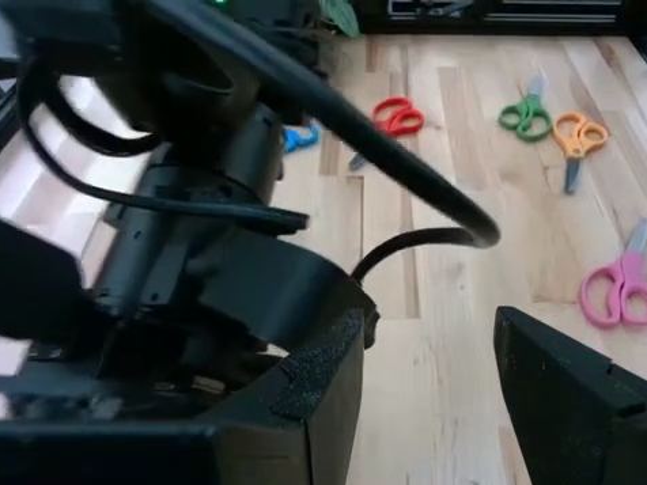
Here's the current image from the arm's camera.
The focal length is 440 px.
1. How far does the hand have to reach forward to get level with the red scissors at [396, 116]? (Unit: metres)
0.397 m forward.
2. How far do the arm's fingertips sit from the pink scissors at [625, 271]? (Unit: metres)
0.300 m, roughly.
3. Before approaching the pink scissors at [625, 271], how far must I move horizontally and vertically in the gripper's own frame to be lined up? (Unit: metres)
You'd move 0.178 m right and 0.081 m down.
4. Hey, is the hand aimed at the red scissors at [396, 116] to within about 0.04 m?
Yes.
